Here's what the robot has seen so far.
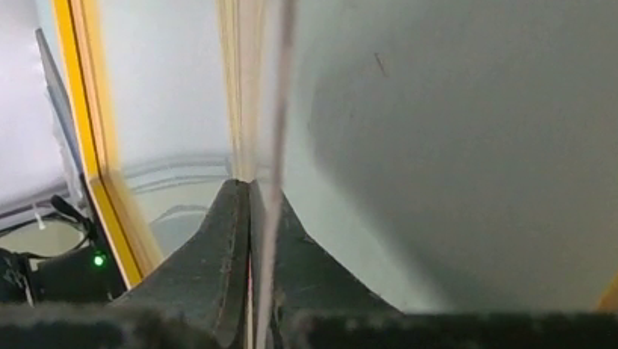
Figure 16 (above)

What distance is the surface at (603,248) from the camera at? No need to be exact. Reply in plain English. In this image, the depth of the surface at (603,248) is roughly 81 millimeters.
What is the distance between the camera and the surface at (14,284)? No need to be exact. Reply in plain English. The surface at (14,284) lies at roughly 512 millimeters from the camera.
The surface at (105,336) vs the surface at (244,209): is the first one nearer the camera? Yes.
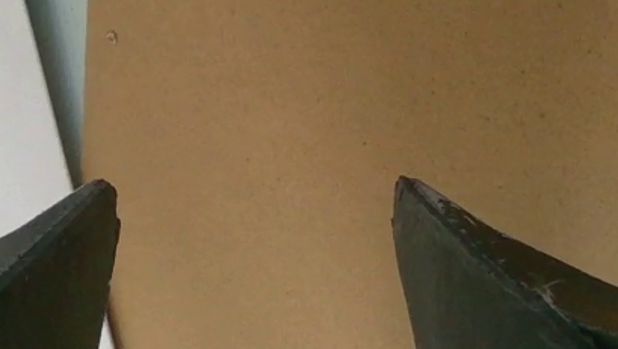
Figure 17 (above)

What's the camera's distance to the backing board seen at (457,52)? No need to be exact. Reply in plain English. From the viewpoint of this photo, the backing board seen at (457,52) is 186 millimeters away.
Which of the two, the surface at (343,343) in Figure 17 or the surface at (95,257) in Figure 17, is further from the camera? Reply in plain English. Of the surface at (343,343) in Figure 17 and the surface at (95,257) in Figure 17, the more remote from the camera is the surface at (343,343) in Figure 17.
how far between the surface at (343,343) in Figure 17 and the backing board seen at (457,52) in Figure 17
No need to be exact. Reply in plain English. The distance separating the surface at (343,343) in Figure 17 and the backing board seen at (457,52) in Figure 17 is roughly 119 millimeters.
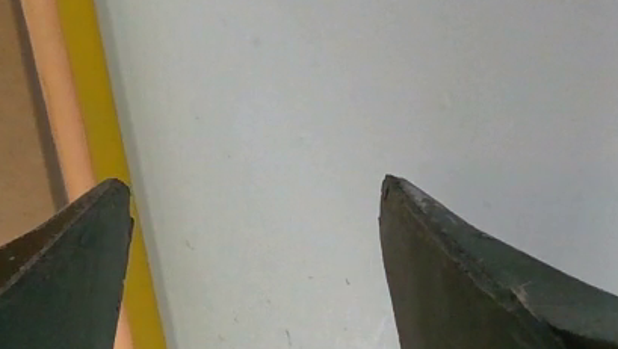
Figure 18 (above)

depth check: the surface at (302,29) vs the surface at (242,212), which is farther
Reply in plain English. Measured from the camera, the farther of the surface at (302,29) and the surface at (242,212) is the surface at (242,212).
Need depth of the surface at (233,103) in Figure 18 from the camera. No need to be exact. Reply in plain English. The camera is separated from the surface at (233,103) in Figure 18 by 218 millimeters.
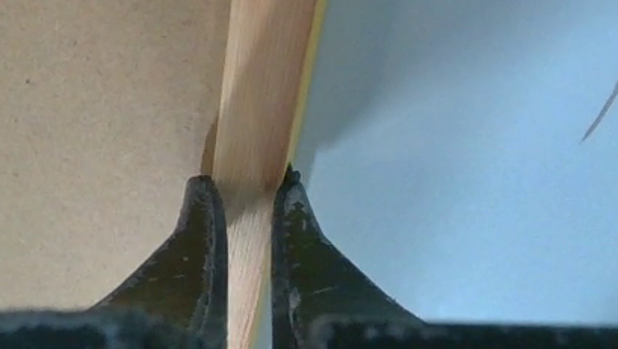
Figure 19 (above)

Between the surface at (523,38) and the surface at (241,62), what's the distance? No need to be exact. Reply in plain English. Measured in 3D, the distance from the surface at (523,38) to the surface at (241,62) is 56 millimeters.
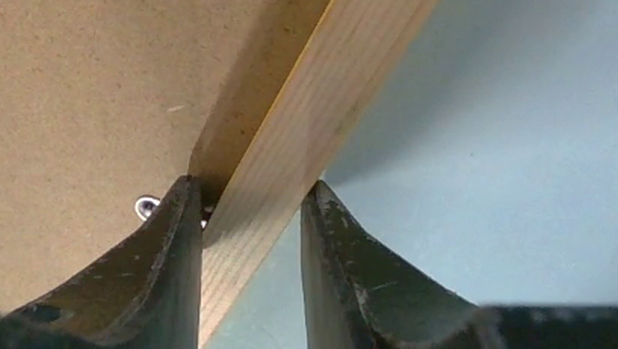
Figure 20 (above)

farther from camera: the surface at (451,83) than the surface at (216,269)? No.
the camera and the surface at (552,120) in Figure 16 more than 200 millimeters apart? No.
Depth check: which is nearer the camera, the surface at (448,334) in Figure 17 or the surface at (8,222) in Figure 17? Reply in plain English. Between the surface at (448,334) in Figure 17 and the surface at (8,222) in Figure 17, the one closer to the camera is the surface at (448,334) in Figure 17.
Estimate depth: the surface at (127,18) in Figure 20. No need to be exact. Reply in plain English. The surface at (127,18) in Figure 20 lies at roughly 134 millimeters from the camera.
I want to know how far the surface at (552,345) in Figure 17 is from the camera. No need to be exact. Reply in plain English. The z-distance from the camera to the surface at (552,345) in Figure 17 is 74 millimeters.
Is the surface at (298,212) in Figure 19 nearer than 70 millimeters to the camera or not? No.
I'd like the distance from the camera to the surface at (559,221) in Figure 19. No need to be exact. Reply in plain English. Along the camera's viewing axis, the surface at (559,221) in Figure 19 is 158 millimeters out.
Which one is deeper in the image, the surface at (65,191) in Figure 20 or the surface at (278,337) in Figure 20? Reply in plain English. From the camera's viewpoint, the farther of the surface at (278,337) in Figure 20 and the surface at (65,191) in Figure 20 is the surface at (278,337) in Figure 20.
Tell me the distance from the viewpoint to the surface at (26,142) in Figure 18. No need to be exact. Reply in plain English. The surface at (26,142) in Figure 18 lies at roughly 235 millimeters from the camera.
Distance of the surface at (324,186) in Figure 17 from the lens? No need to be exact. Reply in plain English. The surface at (324,186) in Figure 17 sits 226 millimeters from the camera.
